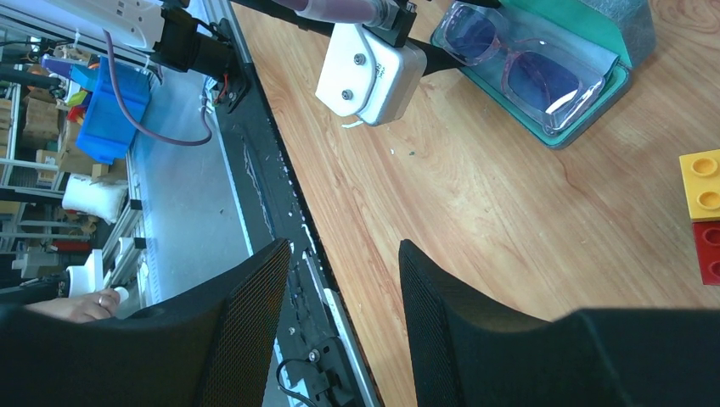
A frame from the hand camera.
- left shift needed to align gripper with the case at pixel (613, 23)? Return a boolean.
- false
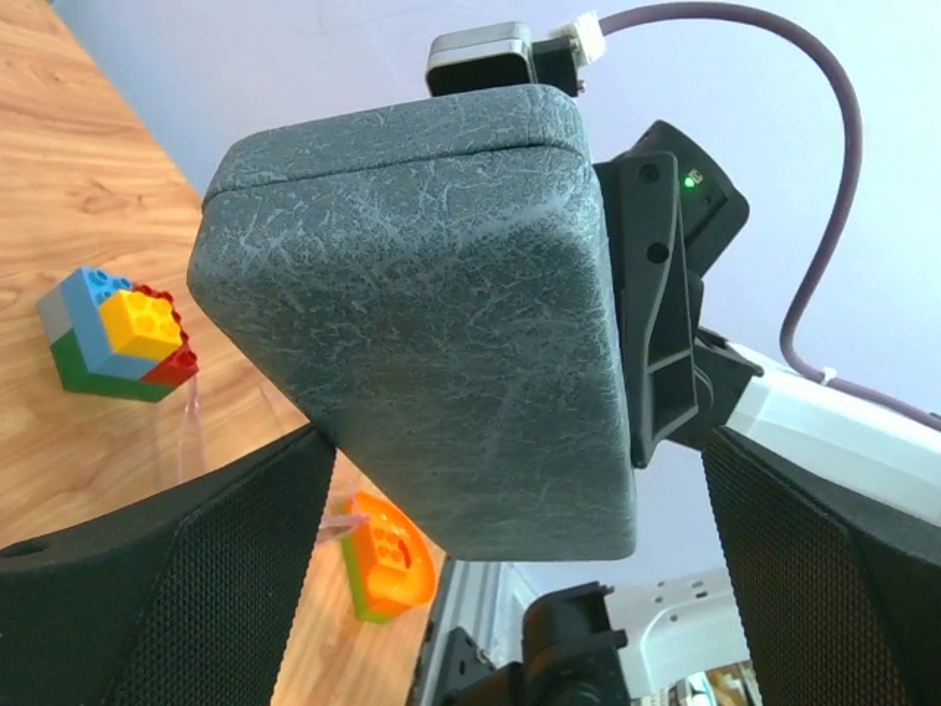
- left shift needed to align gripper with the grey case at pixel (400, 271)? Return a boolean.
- true
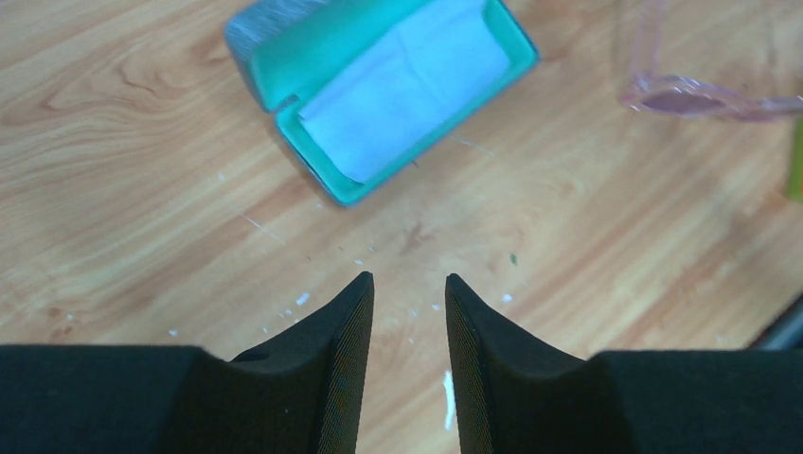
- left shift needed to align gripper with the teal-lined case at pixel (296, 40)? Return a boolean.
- true
